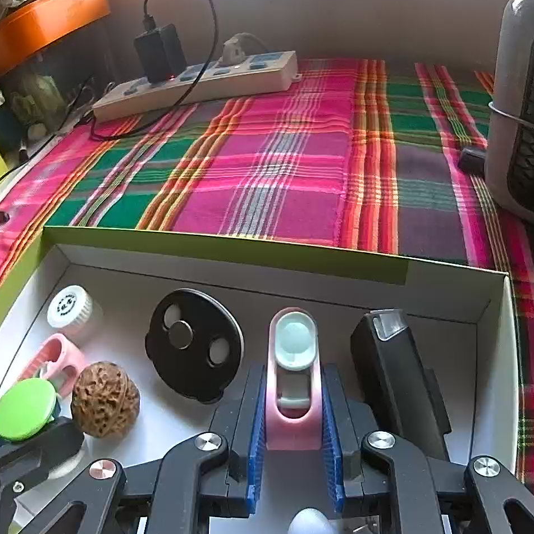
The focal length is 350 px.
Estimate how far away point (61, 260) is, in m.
0.188
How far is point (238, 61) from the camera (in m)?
0.322
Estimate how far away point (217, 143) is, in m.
0.256
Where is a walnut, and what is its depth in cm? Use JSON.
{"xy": [105, 396], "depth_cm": 11.3}
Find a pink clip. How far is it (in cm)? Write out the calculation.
Location: (292, 361)
Edges: (267, 379), (320, 379)
Apparent size = 320 − 267 = 53 px
Physical size ≈ 1.8 cm
Distance = focal length × physical size / apparent size = 350 × 1.8 / 53 = 11.9 cm
